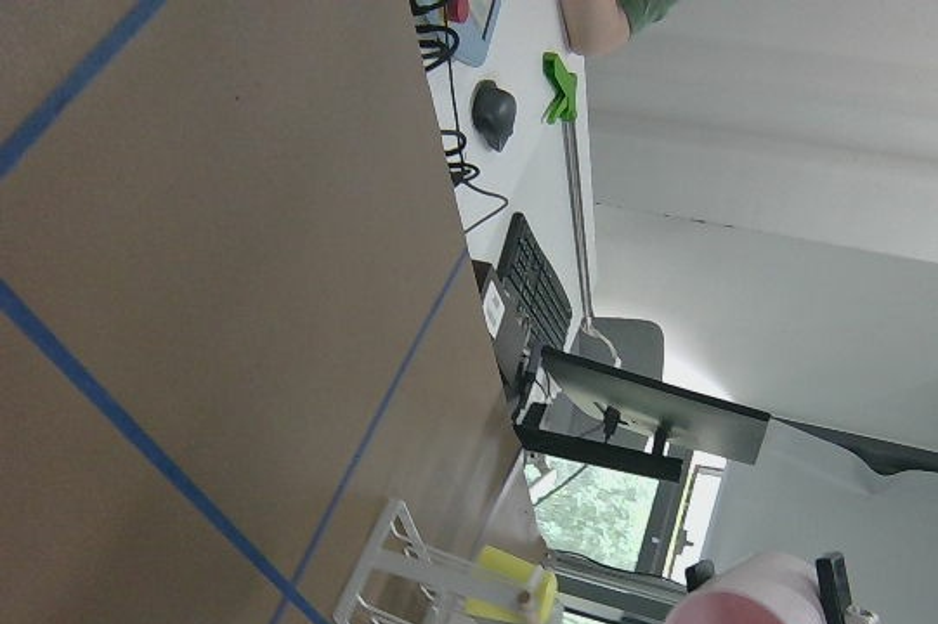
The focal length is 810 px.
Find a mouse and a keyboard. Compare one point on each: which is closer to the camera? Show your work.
Mouse: pixel (495, 104), depth ≈ 98.7 cm
Keyboard: pixel (526, 273), depth ≈ 122.9 cm
Depths: 98.7 < 122.9
Closer to the camera: mouse
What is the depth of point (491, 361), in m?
0.891
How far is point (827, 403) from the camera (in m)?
2.925
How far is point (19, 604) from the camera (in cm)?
37.8
